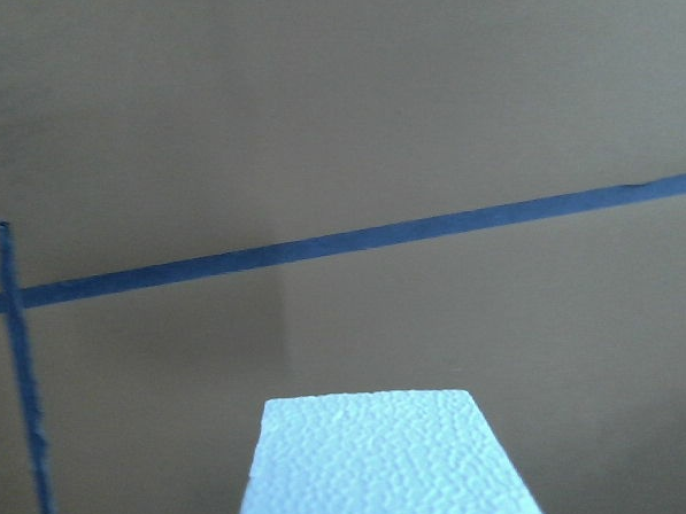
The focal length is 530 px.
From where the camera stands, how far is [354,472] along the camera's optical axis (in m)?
0.105

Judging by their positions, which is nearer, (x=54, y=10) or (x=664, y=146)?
(x=54, y=10)

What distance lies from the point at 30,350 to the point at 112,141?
0.105 metres

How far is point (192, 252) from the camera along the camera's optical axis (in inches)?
9.82

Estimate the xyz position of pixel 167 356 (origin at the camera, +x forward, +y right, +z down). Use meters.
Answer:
(0.252, -0.083, 0.047)

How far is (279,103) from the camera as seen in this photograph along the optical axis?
9.71 inches

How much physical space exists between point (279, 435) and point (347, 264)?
0.467 ft

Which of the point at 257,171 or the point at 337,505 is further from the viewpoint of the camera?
the point at 257,171

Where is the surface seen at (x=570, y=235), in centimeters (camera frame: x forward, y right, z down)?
(26.0, 11.0, -1.0)

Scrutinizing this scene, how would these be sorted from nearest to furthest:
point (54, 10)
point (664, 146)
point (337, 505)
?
1. point (337, 505)
2. point (54, 10)
3. point (664, 146)

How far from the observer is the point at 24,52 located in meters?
0.238

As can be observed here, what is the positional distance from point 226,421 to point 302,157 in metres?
0.131

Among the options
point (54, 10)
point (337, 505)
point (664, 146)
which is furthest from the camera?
point (664, 146)

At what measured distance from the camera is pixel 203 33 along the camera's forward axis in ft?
0.795

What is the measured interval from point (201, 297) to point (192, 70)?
0.343 ft

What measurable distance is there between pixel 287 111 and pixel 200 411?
0.484 feet

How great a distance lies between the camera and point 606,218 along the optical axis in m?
0.260

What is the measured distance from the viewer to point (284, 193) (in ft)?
0.820

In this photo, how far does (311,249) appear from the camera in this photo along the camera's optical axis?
0.252 metres

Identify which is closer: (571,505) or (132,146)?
(132,146)

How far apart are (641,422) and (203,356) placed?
220 mm

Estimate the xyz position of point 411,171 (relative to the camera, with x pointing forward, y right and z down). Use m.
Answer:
(0.253, 0.033, -0.040)

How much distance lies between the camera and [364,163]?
0.824 feet
